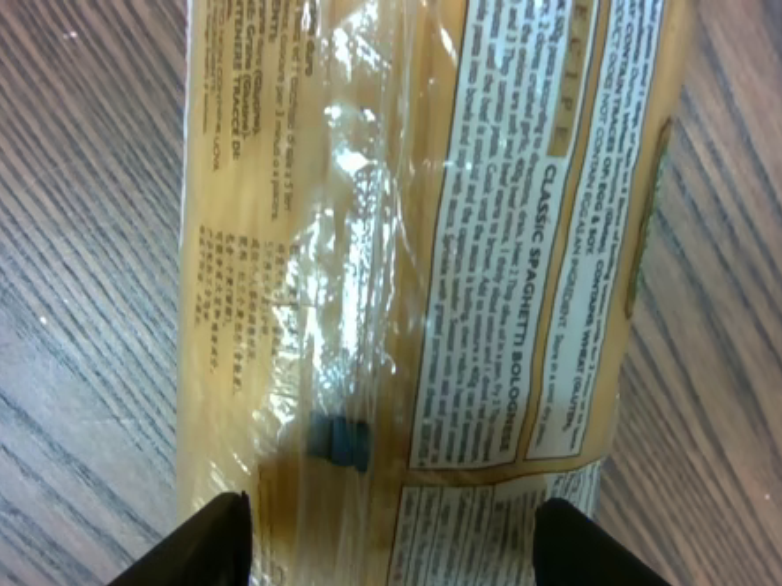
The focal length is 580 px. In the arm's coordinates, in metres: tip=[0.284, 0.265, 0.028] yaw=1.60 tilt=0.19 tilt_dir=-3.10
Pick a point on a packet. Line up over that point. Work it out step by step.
Packet: pixel (428, 135)
Going straight down, the gripper lands at: (395, 525)
Offset right in the image: about 0.004 m
Offset up in the image: about 0.062 m
Image right, in the arm's axes = (cos(yaw), sin(yaw)) = (cos(1.60), sin(1.60)) = (-0.029, 1.000)
Image up, in the arm's axes = (-sin(yaw), cos(yaw)) = (-1.000, -0.029)
Move = offset right * image right + offset up * image up = 0.004 * (-0.029, 1.000) + 0.062 * (-1.000, -0.029) = (-0.062, 0.002) m
Goal = tip + move = (0.284, 0.265) + (-0.062, 0.002) = (0.222, 0.267) m
Distance to move = sqrt((-0.062)^2 + 0.002^2) = 0.062 m
Lined up to begin with (within 0.02 m)? 0.062 >= 0.02, so no
